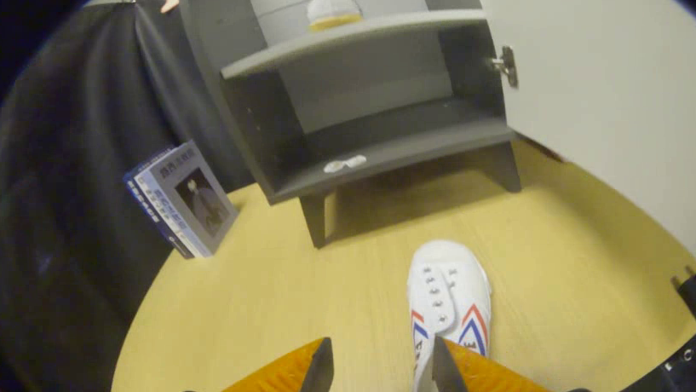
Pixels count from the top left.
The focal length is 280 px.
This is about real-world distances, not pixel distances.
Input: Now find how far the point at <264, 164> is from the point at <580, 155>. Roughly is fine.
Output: 352 mm
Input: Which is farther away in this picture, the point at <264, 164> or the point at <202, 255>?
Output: the point at <202, 255>
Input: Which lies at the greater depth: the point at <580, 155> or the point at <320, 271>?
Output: the point at <320, 271>
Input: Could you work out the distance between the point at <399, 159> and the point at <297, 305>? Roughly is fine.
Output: 263 mm
